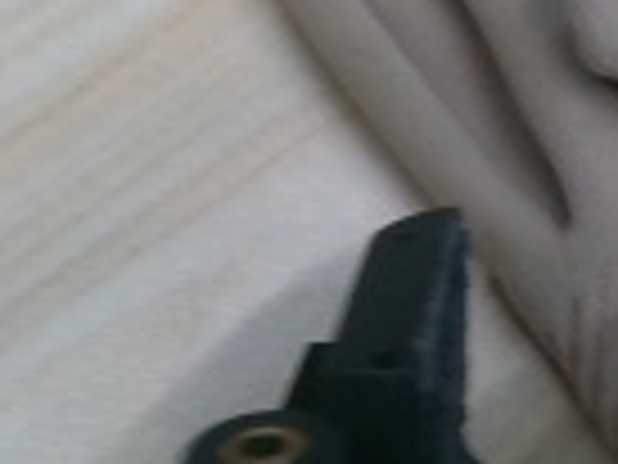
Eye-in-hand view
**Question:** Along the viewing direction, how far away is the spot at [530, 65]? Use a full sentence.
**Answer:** The spot at [530, 65] has a depth from the camera of 4.1 inches.

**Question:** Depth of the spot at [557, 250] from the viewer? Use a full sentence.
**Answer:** In camera coordinates, the spot at [557, 250] has a depth of 3.8 inches.

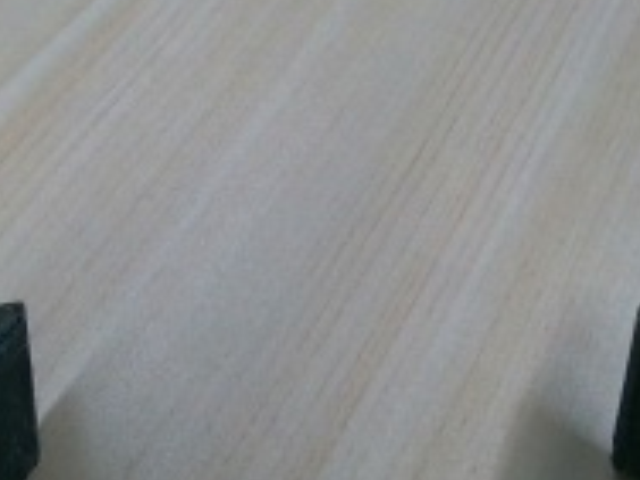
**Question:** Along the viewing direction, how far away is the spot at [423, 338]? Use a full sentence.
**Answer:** The spot at [423, 338] has a depth from the camera of 4.4 inches.

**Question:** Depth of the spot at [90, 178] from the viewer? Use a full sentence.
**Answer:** In camera coordinates, the spot at [90, 178] has a depth of 4.9 inches.

